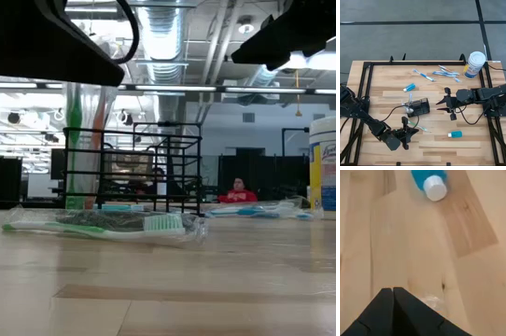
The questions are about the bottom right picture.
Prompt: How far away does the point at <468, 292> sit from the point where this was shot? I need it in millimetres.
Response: 227 mm

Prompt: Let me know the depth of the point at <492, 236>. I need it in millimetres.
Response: 251 mm

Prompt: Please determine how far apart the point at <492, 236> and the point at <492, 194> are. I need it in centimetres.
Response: 5.6 cm

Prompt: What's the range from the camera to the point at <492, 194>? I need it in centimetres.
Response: 28.2 cm

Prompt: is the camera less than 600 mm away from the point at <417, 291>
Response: yes

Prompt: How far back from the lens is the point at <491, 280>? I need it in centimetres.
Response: 22.6 cm

